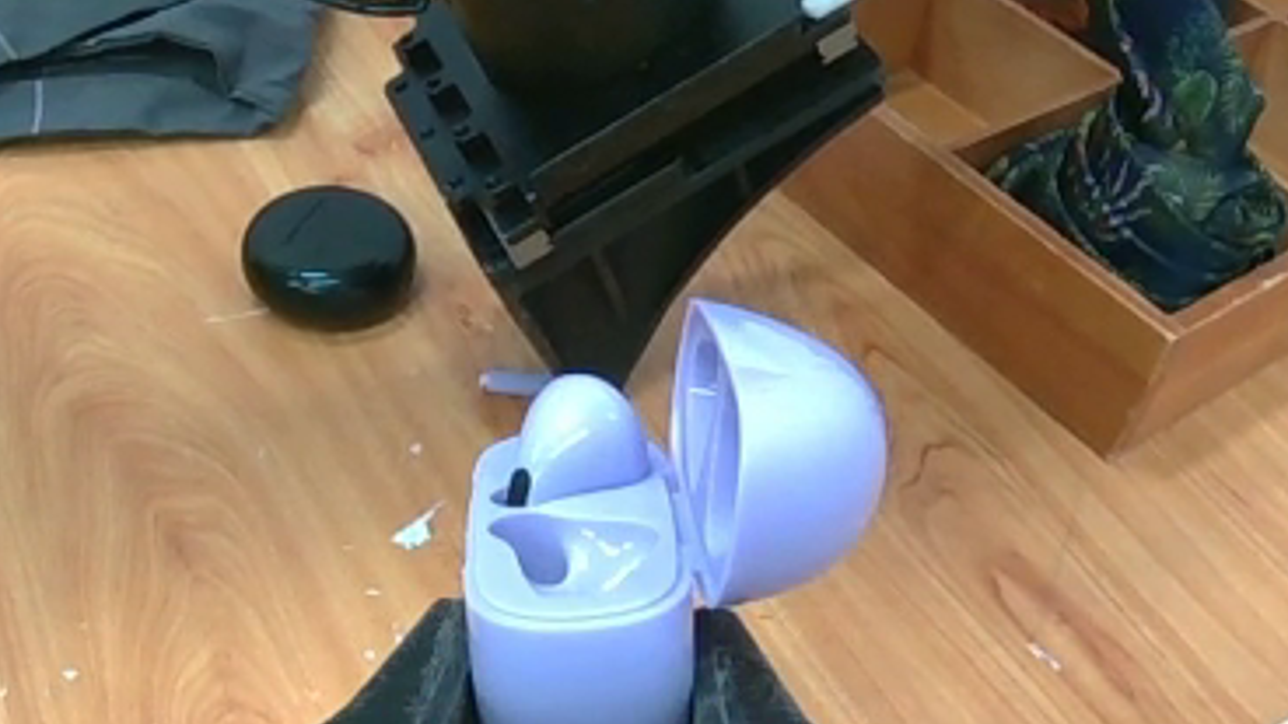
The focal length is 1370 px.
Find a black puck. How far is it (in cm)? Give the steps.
Position in the image: (323, 246)
Endpoints: (243, 257), (414, 257)
Span in the image = 414 - 243 = 171 px
Real span ≈ 4.7 cm
Distance = focal length · real span / span in the image = 1370 · 4.7 / 171 = 37.7 cm
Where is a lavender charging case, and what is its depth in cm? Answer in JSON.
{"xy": [586, 585], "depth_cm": 11.9}
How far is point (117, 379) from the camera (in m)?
0.367
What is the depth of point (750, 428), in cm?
11.7
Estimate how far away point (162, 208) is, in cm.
41.6
